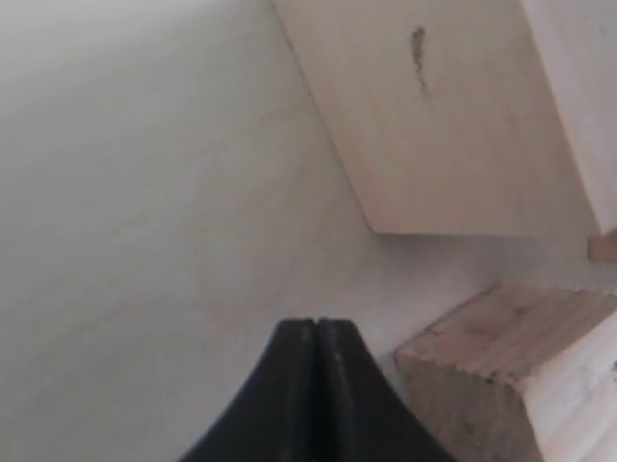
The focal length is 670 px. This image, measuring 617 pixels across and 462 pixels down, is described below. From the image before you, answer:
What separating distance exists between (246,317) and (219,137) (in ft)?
0.158

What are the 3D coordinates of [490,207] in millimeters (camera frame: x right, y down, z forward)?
(42, -6, 154)

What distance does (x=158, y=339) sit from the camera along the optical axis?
0.548 ft

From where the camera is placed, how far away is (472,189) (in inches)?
6.11

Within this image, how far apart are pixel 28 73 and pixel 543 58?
111mm

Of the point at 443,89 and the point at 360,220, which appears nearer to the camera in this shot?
the point at 443,89

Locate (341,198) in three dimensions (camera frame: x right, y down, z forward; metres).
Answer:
(0.010, -0.009, 0.194)

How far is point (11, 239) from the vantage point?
5.93 inches

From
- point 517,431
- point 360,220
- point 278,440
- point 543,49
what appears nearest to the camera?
point 278,440

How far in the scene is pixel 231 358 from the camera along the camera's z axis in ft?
0.580

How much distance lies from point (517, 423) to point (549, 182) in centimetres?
6.4

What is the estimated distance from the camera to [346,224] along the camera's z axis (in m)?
0.195

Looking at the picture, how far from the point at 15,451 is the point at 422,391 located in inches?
4.20

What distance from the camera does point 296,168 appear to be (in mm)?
187

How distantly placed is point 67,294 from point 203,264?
3.3 cm

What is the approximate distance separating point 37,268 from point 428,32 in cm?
10.1

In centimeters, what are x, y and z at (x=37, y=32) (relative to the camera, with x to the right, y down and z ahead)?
(-6.2, -4.5, 15.3)

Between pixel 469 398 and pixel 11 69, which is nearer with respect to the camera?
pixel 11 69

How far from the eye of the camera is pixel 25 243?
0.498ft

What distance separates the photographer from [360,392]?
0.091 m

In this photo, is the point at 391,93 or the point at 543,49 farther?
the point at 391,93

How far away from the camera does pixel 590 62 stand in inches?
5.13

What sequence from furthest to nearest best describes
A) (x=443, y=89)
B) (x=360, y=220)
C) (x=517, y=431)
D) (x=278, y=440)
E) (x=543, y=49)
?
(x=360, y=220)
(x=517, y=431)
(x=443, y=89)
(x=543, y=49)
(x=278, y=440)
